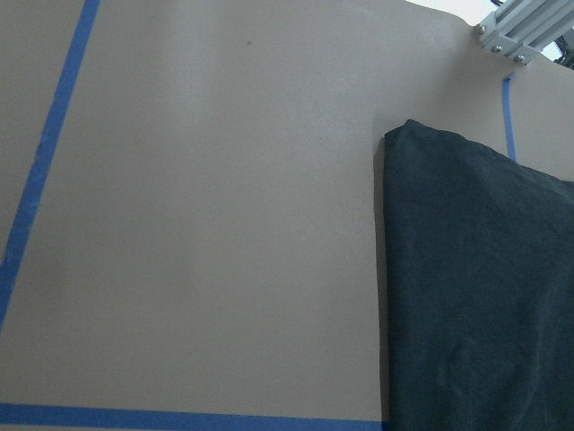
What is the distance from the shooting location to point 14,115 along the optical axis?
0.265 m

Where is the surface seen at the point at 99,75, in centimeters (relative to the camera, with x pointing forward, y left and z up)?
(29.3, 13.2, 10.0)

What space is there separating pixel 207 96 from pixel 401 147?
16.9 centimetres

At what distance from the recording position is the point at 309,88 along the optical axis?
13.99 inches

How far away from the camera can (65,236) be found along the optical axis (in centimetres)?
25.4

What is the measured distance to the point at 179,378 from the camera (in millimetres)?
252

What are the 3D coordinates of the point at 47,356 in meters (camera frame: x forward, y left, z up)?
(0.232, 0.134, -0.077)

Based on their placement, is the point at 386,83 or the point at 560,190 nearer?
the point at 386,83

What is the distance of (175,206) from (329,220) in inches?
4.57

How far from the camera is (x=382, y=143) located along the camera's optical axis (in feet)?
1.199

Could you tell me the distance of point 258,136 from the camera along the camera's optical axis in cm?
32.4

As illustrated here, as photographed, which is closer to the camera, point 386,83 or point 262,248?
point 262,248

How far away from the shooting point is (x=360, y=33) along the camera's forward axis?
39.7 centimetres

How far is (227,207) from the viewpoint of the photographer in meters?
0.297

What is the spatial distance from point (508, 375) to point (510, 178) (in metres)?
0.182

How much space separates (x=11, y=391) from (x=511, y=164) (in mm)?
435

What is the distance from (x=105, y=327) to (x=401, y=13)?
15.58 inches

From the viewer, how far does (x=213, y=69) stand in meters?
0.328

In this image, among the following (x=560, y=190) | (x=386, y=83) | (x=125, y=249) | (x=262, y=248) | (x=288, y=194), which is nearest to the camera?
(x=125, y=249)

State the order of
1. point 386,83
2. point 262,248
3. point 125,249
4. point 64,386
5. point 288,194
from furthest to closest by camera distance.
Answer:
1. point 386,83
2. point 288,194
3. point 262,248
4. point 125,249
5. point 64,386

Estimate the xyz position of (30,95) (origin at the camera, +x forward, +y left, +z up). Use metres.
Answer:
(0.273, 0.168, 0.080)

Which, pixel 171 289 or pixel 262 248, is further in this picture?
pixel 262 248

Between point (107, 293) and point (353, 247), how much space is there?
17.7cm
